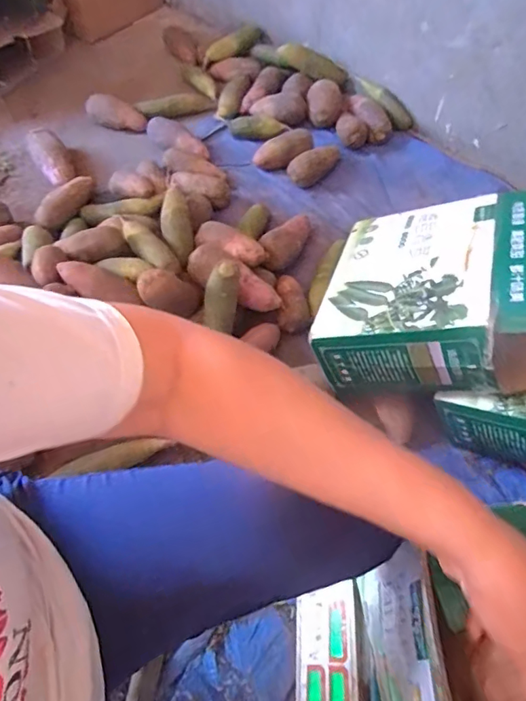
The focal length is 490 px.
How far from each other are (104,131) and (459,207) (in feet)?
2.958

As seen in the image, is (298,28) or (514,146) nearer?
(514,146)

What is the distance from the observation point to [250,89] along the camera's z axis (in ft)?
4.258

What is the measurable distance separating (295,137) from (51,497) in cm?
102.2

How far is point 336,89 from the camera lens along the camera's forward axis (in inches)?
49.55

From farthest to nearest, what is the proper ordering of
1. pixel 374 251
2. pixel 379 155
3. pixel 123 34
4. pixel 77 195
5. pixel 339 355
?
pixel 123 34
pixel 379 155
pixel 77 195
pixel 374 251
pixel 339 355

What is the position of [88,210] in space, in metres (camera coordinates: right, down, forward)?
(-0.375, -0.301, 1.045)

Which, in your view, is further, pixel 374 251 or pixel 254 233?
pixel 254 233

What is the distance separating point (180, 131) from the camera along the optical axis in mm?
1192

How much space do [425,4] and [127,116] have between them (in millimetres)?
747

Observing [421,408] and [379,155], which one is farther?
[379,155]

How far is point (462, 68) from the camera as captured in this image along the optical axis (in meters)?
1.082

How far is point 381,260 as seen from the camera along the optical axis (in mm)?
824

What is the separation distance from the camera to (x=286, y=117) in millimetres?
1224

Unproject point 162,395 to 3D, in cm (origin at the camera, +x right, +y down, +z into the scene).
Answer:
(-5.7, 2.5, 28.1)

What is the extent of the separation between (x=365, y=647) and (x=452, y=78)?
115.7 cm

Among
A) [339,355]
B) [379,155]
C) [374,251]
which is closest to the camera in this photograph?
[339,355]

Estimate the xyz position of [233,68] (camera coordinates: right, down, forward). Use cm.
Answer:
(-8.3, -78.6, 132.8)

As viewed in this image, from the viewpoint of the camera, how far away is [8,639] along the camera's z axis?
274 millimetres

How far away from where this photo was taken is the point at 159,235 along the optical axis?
38.22 inches

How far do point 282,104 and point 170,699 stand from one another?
123.0cm

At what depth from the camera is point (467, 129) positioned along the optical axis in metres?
1.161

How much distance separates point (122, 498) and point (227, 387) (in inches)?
8.14
